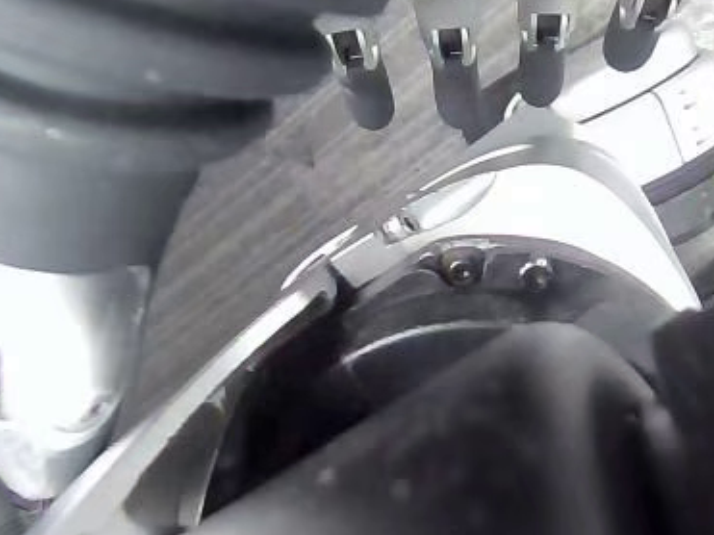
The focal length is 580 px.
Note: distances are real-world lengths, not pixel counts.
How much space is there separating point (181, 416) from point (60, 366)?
0.095 m

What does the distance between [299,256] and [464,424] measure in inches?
27.19

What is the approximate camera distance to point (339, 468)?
0.215 ft

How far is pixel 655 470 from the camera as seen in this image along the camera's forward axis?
56 millimetres

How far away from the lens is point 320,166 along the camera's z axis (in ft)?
2.340

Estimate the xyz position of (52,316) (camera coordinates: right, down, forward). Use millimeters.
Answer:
(-65, 11, 135)

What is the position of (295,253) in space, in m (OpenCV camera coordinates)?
(-0.074, -0.016, 0.747)

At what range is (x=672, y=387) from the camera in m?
0.061

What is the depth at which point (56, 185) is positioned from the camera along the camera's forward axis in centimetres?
9.4

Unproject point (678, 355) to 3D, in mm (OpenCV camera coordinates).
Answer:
(37, 10, 62)

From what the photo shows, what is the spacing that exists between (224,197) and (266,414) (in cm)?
68.8

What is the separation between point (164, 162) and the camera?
66 millimetres

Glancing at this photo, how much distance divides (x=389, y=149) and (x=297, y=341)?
0.586 meters

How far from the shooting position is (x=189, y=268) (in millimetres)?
796

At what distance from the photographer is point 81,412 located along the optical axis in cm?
17.9

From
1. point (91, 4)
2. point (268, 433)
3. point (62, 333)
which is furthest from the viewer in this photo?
point (62, 333)

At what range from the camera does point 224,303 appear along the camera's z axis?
0.794 meters

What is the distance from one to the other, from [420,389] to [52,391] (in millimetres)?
133

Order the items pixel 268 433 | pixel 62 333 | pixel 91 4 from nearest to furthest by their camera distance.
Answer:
pixel 91 4 < pixel 268 433 < pixel 62 333

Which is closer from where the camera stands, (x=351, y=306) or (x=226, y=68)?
(x=226, y=68)

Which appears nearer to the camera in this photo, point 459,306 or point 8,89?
point 8,89

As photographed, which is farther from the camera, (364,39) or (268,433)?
(364,39)

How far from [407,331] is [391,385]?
12 millimetres
